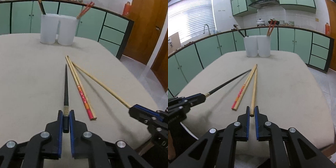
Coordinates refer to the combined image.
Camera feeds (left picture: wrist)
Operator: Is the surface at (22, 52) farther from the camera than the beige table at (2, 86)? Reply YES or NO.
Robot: YES.
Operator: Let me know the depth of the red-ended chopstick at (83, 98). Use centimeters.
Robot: 22.6 cm.
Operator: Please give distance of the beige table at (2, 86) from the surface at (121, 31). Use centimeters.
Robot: 179.9 cm.
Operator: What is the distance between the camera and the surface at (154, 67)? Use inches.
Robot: 88.9 in.
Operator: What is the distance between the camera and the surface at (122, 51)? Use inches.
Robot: 69.4 in.
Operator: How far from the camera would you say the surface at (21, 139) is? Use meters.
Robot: 0.127 m.
